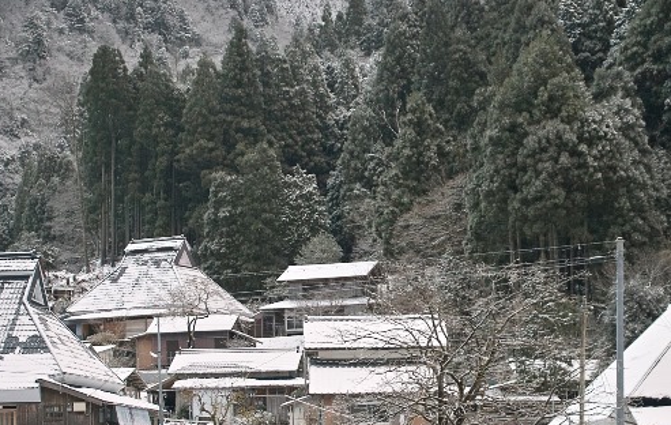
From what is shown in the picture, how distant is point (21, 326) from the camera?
30615mm

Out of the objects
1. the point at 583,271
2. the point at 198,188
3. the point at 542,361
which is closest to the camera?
the point at 542,361

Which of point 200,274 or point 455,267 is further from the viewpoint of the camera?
point 200,274

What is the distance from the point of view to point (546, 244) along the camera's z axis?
40979 millimetres

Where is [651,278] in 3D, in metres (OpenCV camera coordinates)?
(11.31, 2.38, 36.71)

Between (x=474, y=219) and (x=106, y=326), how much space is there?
20.9 m

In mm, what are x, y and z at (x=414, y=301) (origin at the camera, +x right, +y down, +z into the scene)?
(2651, 3003, 34351)

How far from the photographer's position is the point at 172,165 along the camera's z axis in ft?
207

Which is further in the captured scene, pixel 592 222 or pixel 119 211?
pixel 119 211

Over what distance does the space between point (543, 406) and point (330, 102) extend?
164 ft

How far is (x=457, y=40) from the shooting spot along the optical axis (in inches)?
2200

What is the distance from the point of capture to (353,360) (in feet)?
127

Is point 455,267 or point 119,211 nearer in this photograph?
point 455,267

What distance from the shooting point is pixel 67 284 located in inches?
2440

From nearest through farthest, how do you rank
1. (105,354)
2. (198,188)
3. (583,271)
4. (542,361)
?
(542,361) < (583,271) < (105,354) < (198,188)

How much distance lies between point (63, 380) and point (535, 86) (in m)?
23.2

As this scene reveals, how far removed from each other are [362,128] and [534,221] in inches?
778

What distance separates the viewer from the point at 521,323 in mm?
24434

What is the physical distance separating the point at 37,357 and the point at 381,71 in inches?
1382

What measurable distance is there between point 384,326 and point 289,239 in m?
19.8

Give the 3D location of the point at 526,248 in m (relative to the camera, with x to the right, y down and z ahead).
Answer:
(7.67, 1.47, 41.37)

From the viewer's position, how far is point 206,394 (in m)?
40.8

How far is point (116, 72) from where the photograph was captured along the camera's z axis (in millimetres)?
65819
